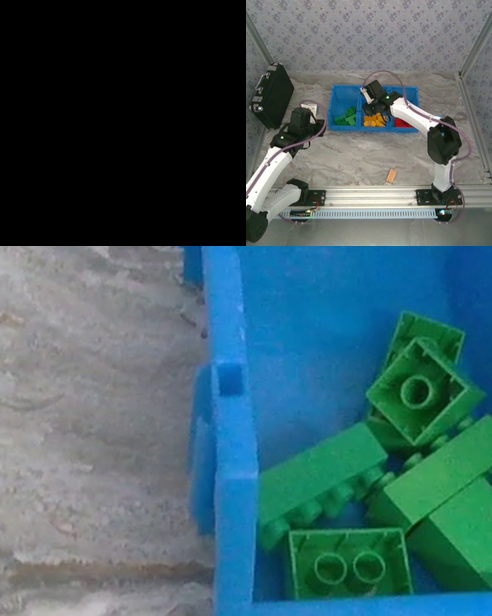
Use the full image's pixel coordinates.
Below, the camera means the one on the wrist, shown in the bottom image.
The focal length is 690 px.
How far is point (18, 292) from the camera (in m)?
0.337
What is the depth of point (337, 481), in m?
0.278
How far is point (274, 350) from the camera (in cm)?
33.5
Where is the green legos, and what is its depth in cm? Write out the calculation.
Pixel: (403, 490)
Endpoints: (426, 456), (452, 495)
Apparent span = √((452 − 426)² + (495 − 456)²) = 47 px
True span ≈ 1.9 cm
Distance = focal length × true span ÷ apparent span = 690 × 1.9 ÷ 47 = 27.9 cm
